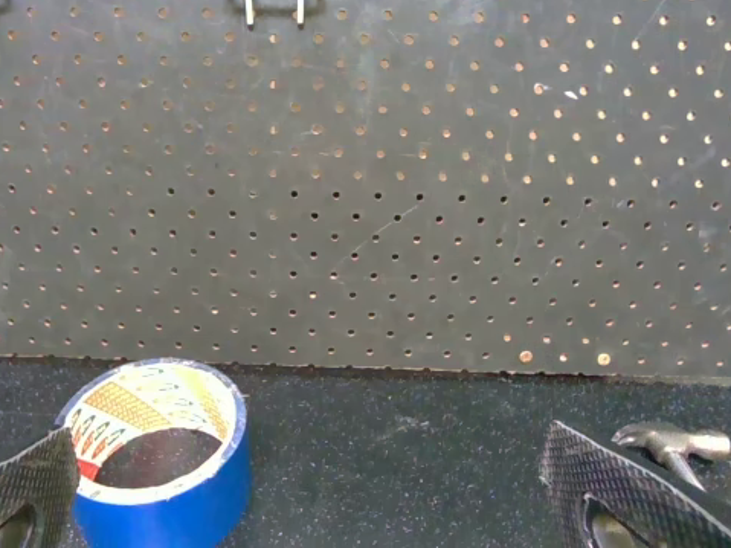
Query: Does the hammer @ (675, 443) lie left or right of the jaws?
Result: right
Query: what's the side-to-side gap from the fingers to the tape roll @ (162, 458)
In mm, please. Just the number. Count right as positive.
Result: -84
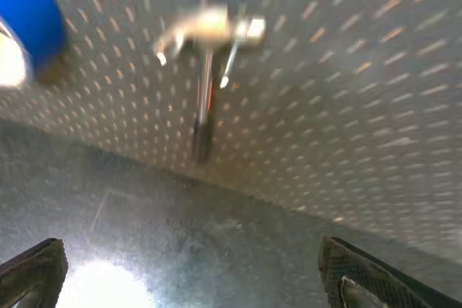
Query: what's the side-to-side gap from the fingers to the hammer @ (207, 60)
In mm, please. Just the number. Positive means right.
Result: 8
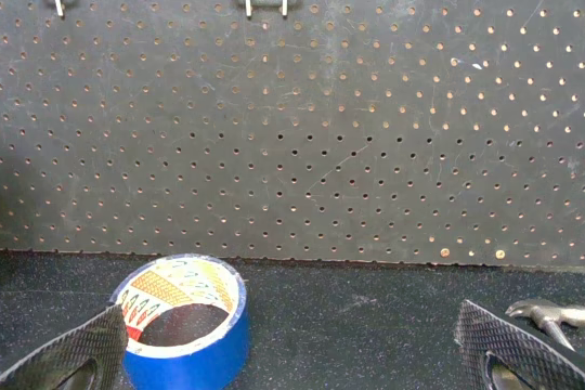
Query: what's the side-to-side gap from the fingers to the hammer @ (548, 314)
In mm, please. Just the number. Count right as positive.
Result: 187
